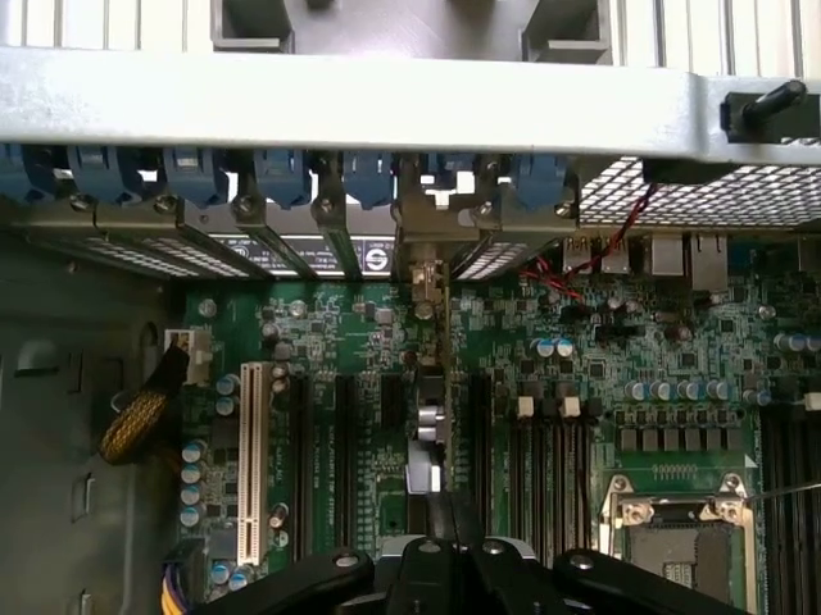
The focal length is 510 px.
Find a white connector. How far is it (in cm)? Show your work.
Location: (254, 374)
Opposite edges: (251, 564), (256, 363)
Size in pixels = √((256 - 251)² + (564 - 363)²) = 201 px
Real size ≈ 8.6 cm
Distance = focal length × real size / size in pixels = 510 × 8.6 / 201 = 21.8 cm
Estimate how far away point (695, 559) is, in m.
0.236
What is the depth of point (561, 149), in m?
0.089
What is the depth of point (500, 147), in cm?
8.9
